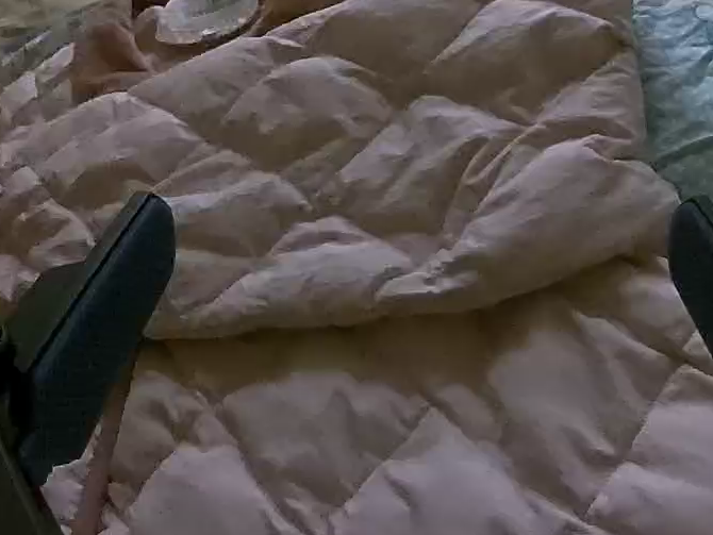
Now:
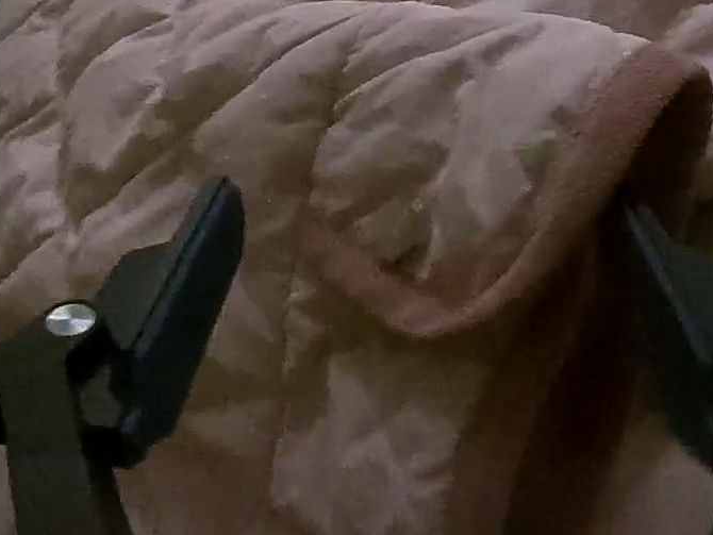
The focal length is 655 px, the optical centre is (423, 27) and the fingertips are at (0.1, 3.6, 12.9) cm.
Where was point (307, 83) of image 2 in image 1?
[49, 241]
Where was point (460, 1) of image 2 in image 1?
[173, 192]
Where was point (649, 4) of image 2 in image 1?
[278, 216]
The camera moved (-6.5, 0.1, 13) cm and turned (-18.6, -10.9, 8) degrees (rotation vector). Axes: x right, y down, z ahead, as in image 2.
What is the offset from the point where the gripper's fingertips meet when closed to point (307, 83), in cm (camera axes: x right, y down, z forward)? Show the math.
In image 1: (49, 241)
Lens distortion: too large to triangulate
Estimated depth ≈ 16.6 cm
Right of the camera = (x - centre x) × depth / focal length = (307 - 423) × 16.6 / 655 = -2.9 cm
Down from the camera = (y - centre y) × depth / focal length = (83 - 27) × 16.6 / 655 = 1.4 cm
From the fingertips = (right, down, depth) - fingertips = (-2.9, 1.4, 16.6) - (0.1, 3.6, 12.9) = (-3.0, -2.2, 3.7) cm
Would the fingertips close on that exact spot? no
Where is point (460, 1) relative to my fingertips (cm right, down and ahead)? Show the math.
In image 1: (173, 192)
Lens distortion: too large to triangulate
Estimated depth ≈ 19.3 cm
Right of the camera = (x - centre x) × depth / focal length = (460 - 423) × 19.3 / 655 = 1.1 cm
Down from the camera = (y - centre y) × depth / focal length = (1 - 27) × 19.3 / 655 = -0.8 cm
From the fingertips = (right, down, depth) - fingertips = (1.1, -0.8, 19.3) - (0.1, 3.6, 12.9) = (1.0, -4.4, 6.4) cm
Would the fingertips close on that exact spot? no
